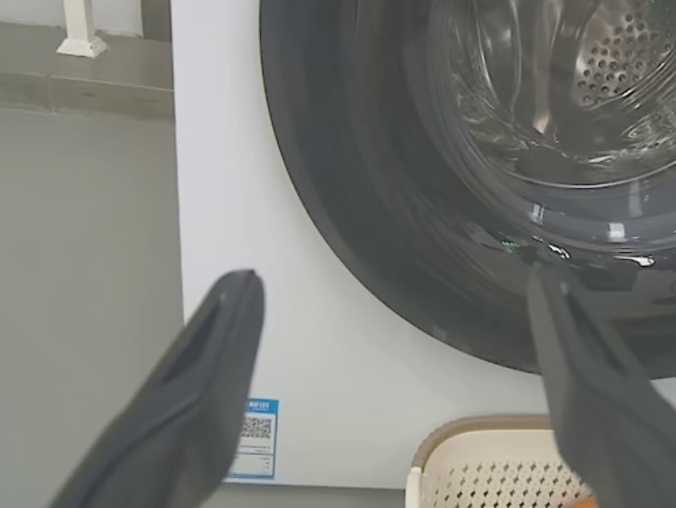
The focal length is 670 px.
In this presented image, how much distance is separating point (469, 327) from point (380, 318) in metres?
0.07

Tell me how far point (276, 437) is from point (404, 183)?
275 millimetres

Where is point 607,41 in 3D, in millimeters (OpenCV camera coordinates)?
(179, -140, 427)

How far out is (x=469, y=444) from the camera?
579mm

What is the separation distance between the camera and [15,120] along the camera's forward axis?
119.4cm

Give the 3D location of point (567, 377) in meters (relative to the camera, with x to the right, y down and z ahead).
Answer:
(0.031, 0.017, 0.093)

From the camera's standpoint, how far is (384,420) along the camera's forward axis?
0.59 m

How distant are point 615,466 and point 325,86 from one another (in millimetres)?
333

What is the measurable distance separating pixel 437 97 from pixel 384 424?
0.962ft

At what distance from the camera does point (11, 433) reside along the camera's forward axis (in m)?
0.70

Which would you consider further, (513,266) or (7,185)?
(7,185)

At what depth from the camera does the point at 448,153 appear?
1.475 ft

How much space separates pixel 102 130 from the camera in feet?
3.87

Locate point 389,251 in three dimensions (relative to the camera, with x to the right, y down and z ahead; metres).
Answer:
(0.034, -0.002, 0.455)

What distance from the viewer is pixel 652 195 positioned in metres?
0.48

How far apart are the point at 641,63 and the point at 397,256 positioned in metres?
0.21

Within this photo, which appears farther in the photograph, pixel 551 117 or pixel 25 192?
pixel 25 192

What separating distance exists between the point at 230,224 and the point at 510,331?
8.30 inches

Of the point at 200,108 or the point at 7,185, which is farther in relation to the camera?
the point at 7,185

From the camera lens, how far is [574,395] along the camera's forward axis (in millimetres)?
91

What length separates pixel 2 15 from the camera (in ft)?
4.04
